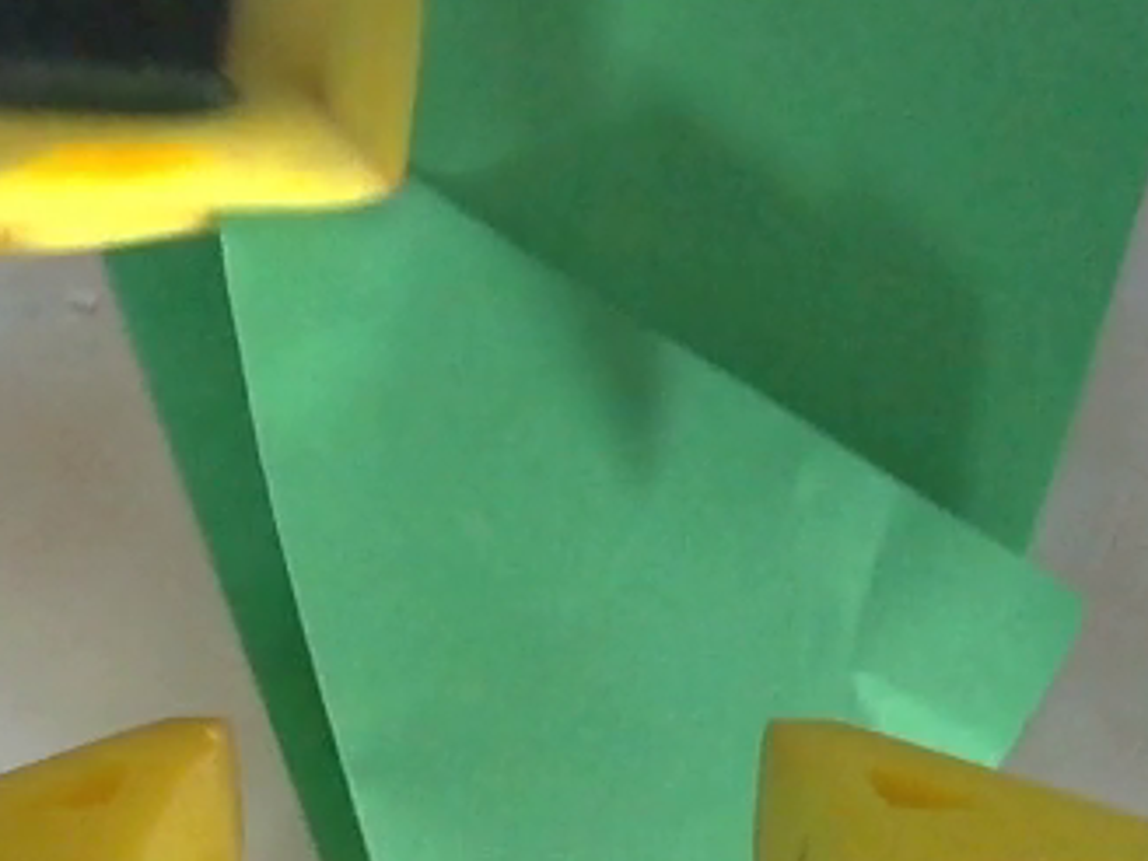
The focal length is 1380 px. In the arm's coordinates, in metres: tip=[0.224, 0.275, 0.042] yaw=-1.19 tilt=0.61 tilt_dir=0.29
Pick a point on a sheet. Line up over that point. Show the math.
Sheet: at (740, 222)
Spot straight below the gripper: (479, 717)
Offset right in the image ≈ 0.026 m
Offset up in the image ≈ 0.046 m
Image right, in the arm's axes = (cos(yaw), sin(yaw)) = (cos(-1.19), sin(-1.19)) = (0.372, -0.928)
Image up, in the arm's axes = (-sin(yaw), cos(yaw)) = (0.928, 0.372)
Move = offset right * image right + offset up * image up = 0.026 * (0.372, -0.928) + 0.046 * (0.928, 0.372) = (0.052, -0.007) m
Target = tip + move = (0.224, 0.275) + (0.052, -0.007) = (0.276, 0.268) m
Distance to move = sqrt(0.052^2 + (-0.007)^2) = 0.052 m
Lined up to begin with (within 0.02 m)? 0.052 >= 0.02, so no
